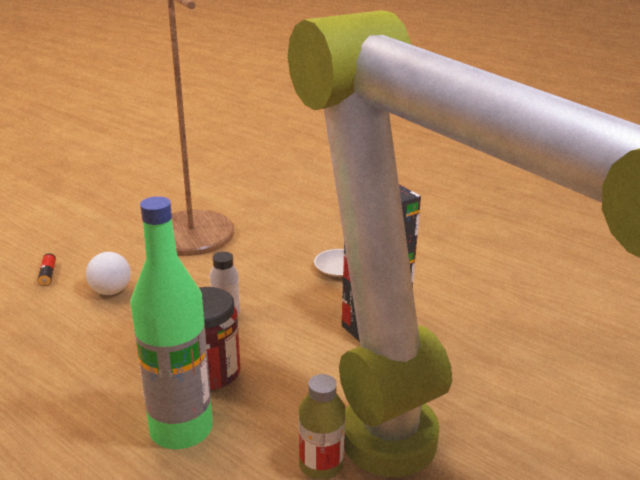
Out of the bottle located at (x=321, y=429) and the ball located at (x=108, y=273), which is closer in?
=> bottle
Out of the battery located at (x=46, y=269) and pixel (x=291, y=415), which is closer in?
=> pixel (x=291, y=415)
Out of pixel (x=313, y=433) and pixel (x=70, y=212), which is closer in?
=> pixel (x=313, y=433)
